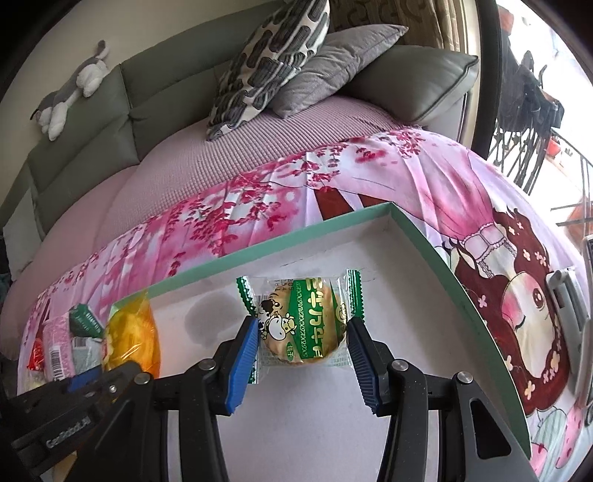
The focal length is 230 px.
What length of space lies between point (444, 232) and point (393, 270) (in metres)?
0.076

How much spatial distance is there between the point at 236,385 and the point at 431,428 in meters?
0.125

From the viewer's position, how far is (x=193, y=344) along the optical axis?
0.541ft

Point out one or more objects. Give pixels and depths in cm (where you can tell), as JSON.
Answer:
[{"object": "plush toy", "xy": [70, 92]}, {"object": "round green-and-white biscuit packet", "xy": [302, 322], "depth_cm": 11.8}]

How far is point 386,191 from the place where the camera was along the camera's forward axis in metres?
0.234

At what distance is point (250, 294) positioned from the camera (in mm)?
129

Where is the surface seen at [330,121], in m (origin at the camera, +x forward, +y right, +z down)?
(0.375, 0.056, -0.268)

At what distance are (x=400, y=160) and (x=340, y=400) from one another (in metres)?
0.285

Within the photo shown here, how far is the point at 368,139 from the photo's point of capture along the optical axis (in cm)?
30.7

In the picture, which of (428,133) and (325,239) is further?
(428,133)

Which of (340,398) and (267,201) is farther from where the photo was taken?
(267,201)

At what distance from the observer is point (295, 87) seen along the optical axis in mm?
373

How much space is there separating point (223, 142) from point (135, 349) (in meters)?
0.398

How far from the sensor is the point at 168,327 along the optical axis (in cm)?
17.7

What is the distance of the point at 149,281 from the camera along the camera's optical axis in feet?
0.725

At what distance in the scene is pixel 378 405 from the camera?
0.062m

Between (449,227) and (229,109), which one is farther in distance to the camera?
(229,109)

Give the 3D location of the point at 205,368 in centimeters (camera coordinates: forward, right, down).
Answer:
(7.2, -3.5, 3.9)
